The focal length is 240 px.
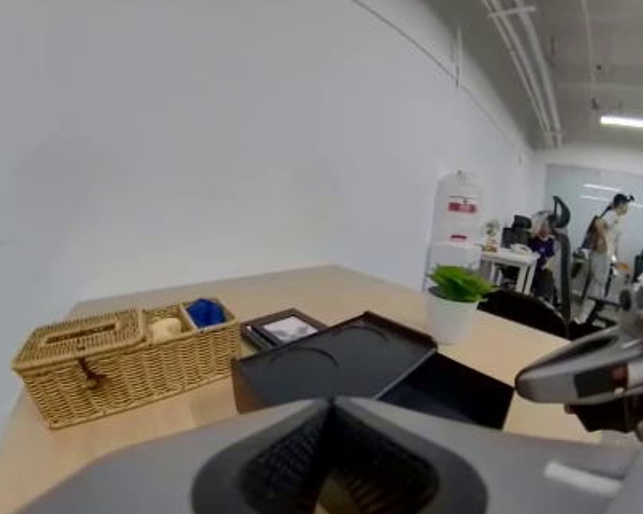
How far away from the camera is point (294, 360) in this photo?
272 mm

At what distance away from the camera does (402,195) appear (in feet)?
4.497

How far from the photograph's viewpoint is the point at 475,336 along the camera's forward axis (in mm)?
462

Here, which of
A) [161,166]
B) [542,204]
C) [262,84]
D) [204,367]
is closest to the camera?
[204,367]

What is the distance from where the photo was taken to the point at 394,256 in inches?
55.53

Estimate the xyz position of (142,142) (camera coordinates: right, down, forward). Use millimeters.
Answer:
(-535, -359, 608)

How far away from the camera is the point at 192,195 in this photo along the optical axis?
0.730m

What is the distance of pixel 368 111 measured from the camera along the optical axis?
1116 mm

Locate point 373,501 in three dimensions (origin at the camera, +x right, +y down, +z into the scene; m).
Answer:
(0.019, 0.088, 0.061)

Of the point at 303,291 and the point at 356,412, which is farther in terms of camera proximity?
the point at 303,291

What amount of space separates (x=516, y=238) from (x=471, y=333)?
9.936 feet

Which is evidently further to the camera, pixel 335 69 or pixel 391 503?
pixel 335 69

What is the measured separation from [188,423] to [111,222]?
0.661 metres

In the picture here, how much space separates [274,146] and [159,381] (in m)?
0.842

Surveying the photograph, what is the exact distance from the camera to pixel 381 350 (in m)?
0.298

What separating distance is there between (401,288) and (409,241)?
755 mm

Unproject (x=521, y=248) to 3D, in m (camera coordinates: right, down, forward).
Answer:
(2.081, -0.140, 2.113)

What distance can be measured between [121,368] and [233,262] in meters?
0.642

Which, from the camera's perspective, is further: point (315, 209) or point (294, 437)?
point (315, 209)

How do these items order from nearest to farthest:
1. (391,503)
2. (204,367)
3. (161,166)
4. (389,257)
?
(391,503)
(204,367)
(161,166)
(389,257)

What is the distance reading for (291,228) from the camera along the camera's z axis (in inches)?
38.66

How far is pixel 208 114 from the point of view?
712 millimetres

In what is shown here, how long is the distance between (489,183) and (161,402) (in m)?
2.899
